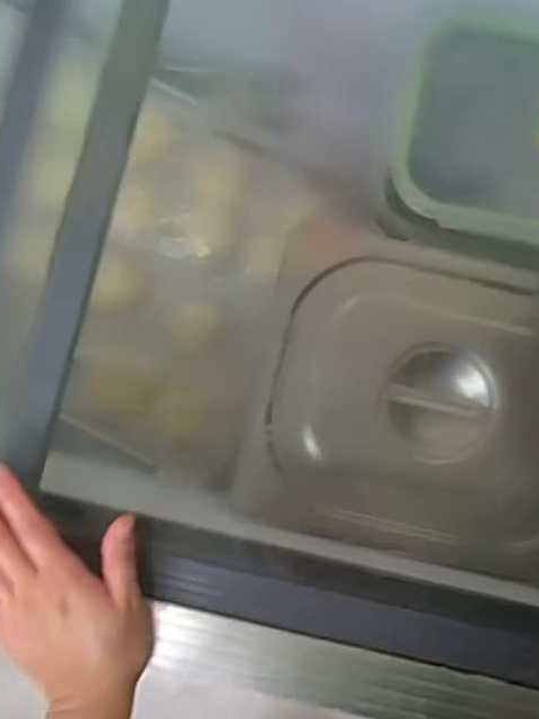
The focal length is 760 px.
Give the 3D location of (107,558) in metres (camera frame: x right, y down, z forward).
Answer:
(-0.099, 0.122, 0.470)

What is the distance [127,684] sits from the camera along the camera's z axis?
0.47 m

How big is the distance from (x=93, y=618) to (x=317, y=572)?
0.547ft

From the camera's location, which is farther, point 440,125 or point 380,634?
point 440,125

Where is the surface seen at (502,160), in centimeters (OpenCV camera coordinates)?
(22.7, -19.4, 72.9)

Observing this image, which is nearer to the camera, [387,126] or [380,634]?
[380,634]

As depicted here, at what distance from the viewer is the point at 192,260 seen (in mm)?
902

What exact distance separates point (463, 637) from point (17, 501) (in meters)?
0.31

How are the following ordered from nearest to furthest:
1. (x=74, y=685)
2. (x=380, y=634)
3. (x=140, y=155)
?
(x=74, y=685)
(x=380, y=634)
(x=140, y=155)

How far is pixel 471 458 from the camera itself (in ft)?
2.38

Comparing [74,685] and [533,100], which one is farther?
[533,100]

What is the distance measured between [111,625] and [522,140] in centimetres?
56.5

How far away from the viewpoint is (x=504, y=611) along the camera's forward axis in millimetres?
517

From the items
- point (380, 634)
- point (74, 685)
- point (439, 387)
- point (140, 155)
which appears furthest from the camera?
point (140, 155)

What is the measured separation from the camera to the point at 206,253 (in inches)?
35.55

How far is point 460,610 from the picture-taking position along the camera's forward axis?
1.730 feet

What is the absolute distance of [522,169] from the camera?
731 millimetres

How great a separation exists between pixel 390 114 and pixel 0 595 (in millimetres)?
542

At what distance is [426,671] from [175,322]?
534 millimetres

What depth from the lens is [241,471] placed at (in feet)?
2.17

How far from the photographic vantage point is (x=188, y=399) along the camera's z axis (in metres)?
0.93

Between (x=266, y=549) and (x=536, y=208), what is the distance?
1.431 ft

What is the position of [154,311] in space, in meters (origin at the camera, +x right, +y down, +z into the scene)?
(-0.138, -0.057, 0.922)
